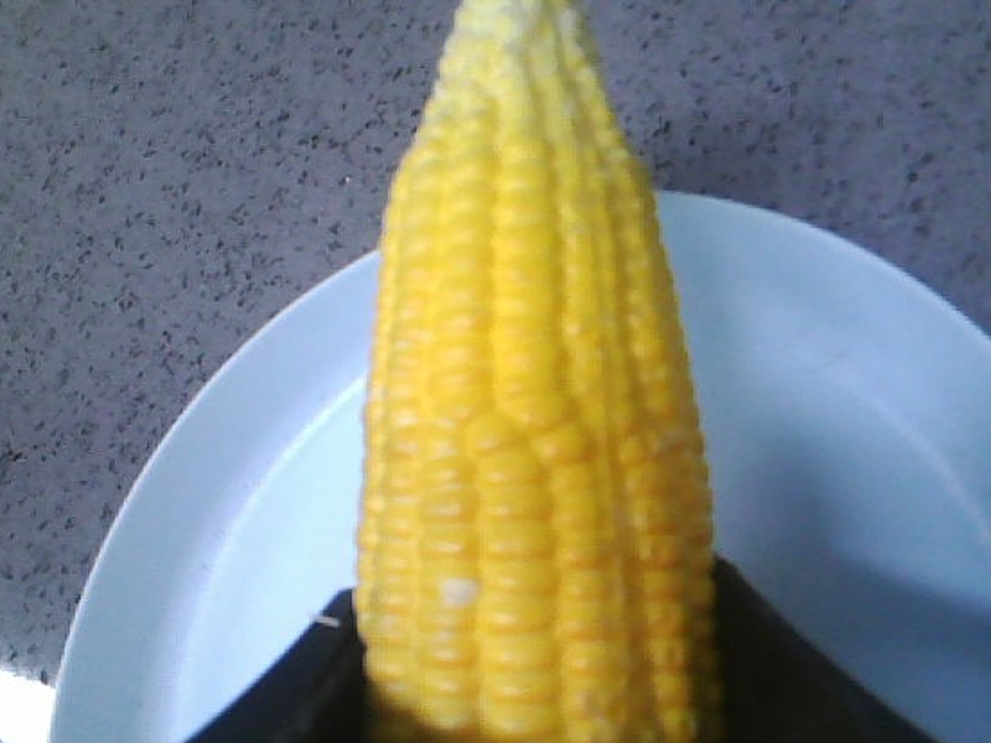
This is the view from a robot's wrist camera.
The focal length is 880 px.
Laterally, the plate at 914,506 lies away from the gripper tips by 5.8cm to the right.
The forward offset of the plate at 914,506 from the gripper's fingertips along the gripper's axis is 2.8cm.
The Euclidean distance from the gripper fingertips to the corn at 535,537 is 3.1cm.
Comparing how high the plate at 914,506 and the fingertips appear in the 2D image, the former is higher.
